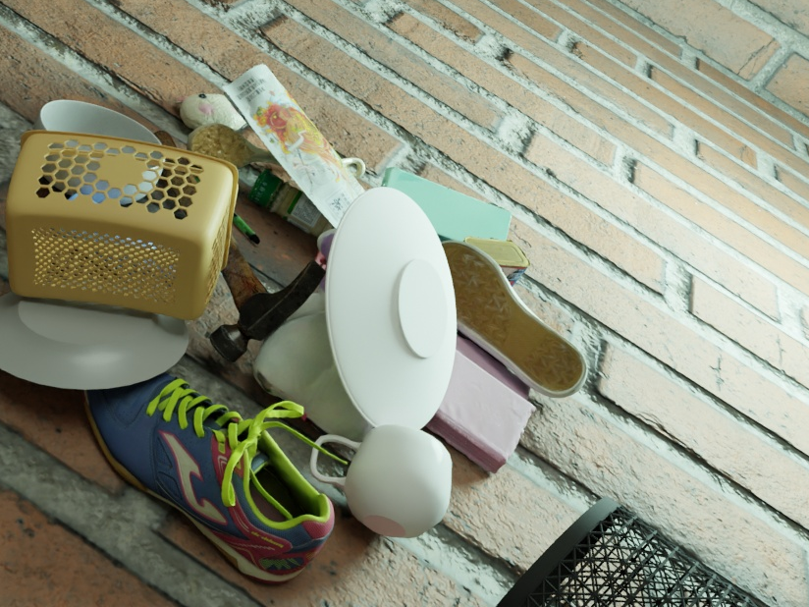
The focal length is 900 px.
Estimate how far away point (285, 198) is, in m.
1.026
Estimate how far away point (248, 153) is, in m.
1.073
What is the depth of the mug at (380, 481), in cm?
76.2
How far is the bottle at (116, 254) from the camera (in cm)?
85.8
